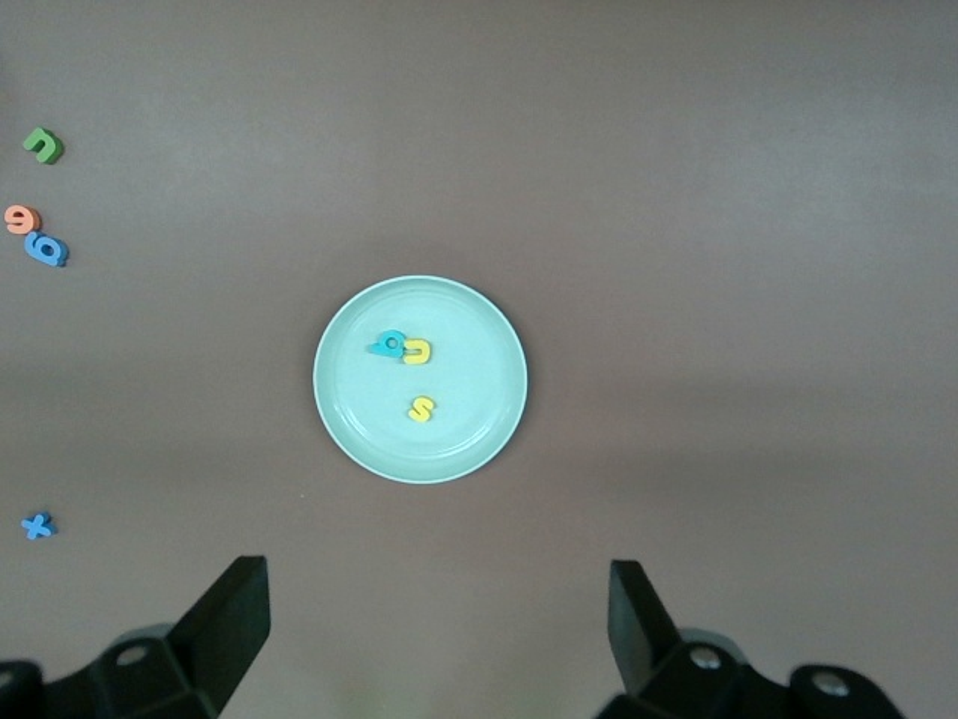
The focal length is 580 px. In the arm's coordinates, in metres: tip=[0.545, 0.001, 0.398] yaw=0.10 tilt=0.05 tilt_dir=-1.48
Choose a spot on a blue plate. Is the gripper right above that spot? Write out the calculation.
Blue plate: pixel (473, 381)
Spot straight below the gripper: (467, 354)
Gap right in the image ≈ 0.005 m
Gap up in the image ≈ -0.027 m
Image right, in the arm's axes = (cos(yaw), sin(yaw)) = (cos(0.10), sin(0.10)) = (0.995, 0.100)
Image up, in the arm's axes = (-sin(yaw), cos(yaw)) = (-0.100, 0.995)
Move = gap right × image right + gap up × image up = 0.005 × (0.995, 0.100) + (-0.027) × (-0.100, 0.995) = (0.008, -0.026) m
Goal = tip + move = (0.545, 0.001) + (0.008, -0.026) = (0.553, -0.025) m
Length of the move = √(0.008² + (-0.026)²) = 0.027 m
Lined up (within 0.02 m)? 0.027 ≥ 0.02, so no
